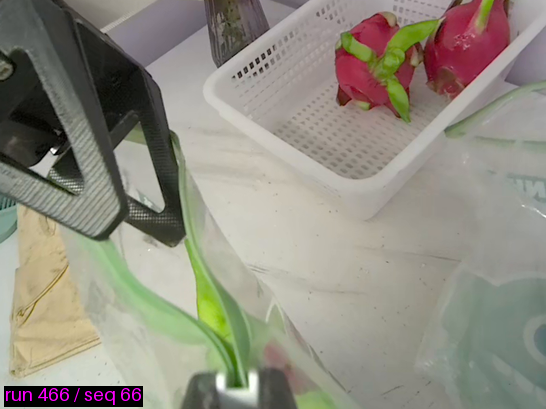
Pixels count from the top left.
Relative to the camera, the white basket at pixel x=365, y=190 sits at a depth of 16.2 in.
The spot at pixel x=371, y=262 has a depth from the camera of 19.2 in.
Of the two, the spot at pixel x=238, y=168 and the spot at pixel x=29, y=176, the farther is the spot at pixel x=238, y=168.
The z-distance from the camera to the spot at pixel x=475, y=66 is 20.7 in.
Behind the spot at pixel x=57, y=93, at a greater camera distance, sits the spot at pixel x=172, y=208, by 2.3 in.
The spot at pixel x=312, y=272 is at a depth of 19.4 in.
